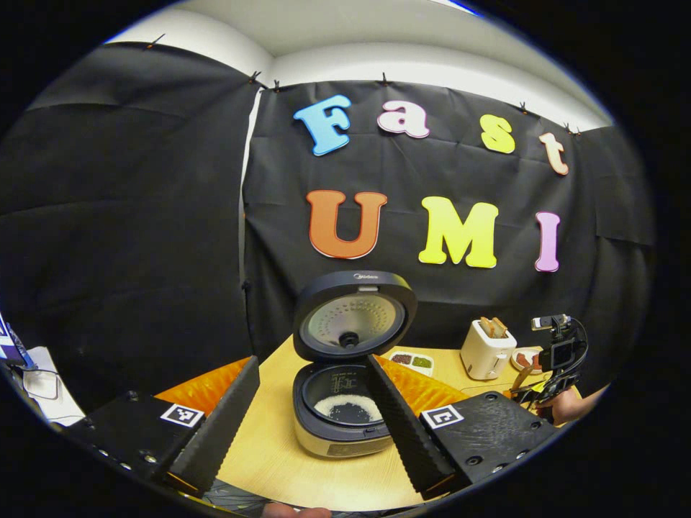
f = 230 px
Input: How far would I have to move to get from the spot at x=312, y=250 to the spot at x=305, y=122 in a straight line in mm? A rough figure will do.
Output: ~659 millimeters.
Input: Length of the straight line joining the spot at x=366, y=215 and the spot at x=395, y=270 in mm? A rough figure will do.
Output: ~269 millimeters.
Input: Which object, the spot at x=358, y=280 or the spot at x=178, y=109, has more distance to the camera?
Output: The spot at x=178, y=109.
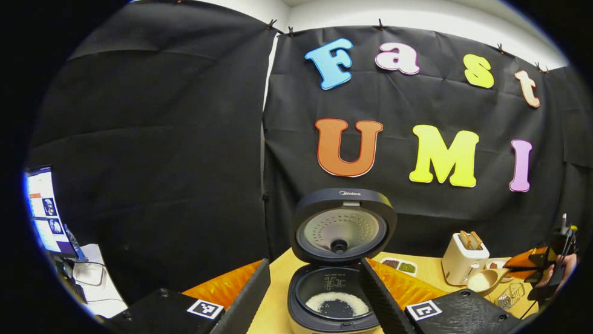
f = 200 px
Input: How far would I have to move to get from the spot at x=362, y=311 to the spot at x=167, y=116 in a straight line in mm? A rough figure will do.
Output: ~924 millimeters.
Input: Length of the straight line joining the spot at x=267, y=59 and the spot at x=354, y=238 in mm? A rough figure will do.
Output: ~1060 millimeters.
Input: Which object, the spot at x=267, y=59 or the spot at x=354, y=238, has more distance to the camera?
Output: The spot at x=267, y=59.
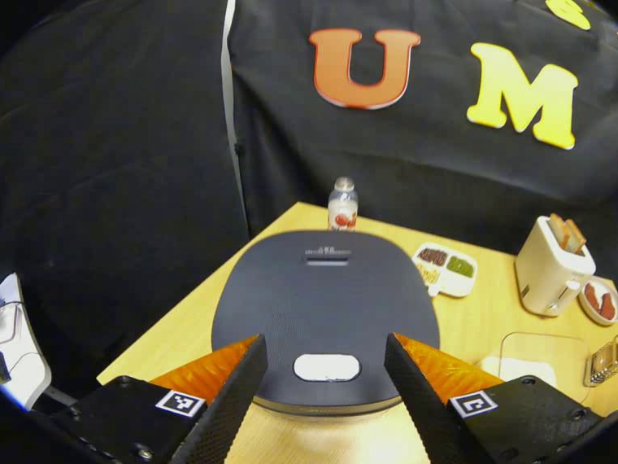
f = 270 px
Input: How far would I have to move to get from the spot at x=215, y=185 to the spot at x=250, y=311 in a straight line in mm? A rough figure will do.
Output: ~748 millimeters.
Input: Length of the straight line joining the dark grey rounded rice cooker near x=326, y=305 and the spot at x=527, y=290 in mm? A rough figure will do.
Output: ~461 millimeters.
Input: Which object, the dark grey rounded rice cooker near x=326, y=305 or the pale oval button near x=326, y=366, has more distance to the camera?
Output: The dark grey rounded rice cooker.
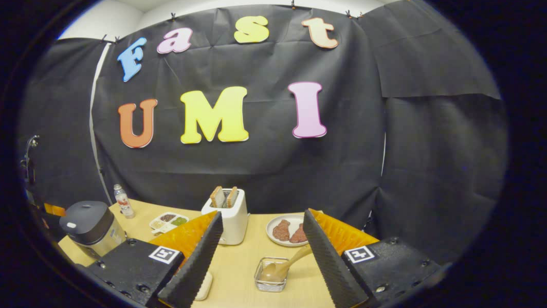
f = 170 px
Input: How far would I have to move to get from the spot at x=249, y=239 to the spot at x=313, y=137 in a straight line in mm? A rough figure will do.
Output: ~612 millimeters.
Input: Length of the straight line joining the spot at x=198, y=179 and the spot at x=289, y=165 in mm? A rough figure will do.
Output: ~481 millimeters.
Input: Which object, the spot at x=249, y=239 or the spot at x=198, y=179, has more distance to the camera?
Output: The spot at x=198, y=179.
